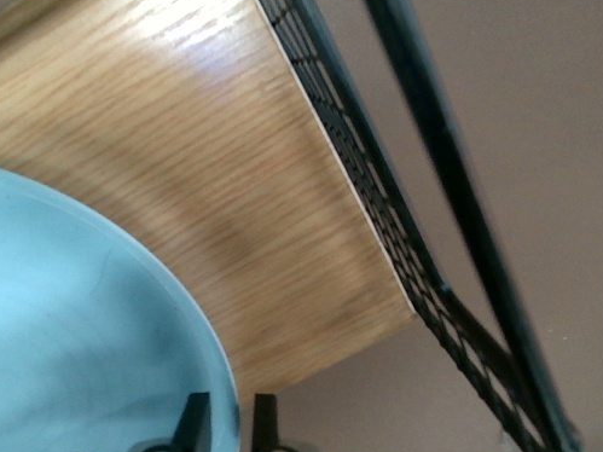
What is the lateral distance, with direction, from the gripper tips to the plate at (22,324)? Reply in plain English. With respect to the gripper tips, the lateral displacement of the plate at (22,324) is 72 mm left.
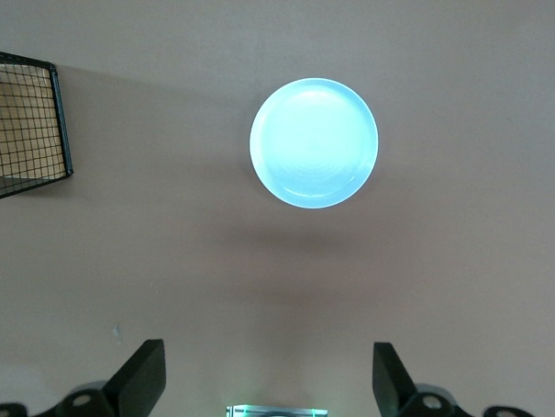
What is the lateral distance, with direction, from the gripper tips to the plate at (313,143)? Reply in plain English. With respect to the gripper tips, the lateral displacement of the plate at (313,143) is 40 mm right.
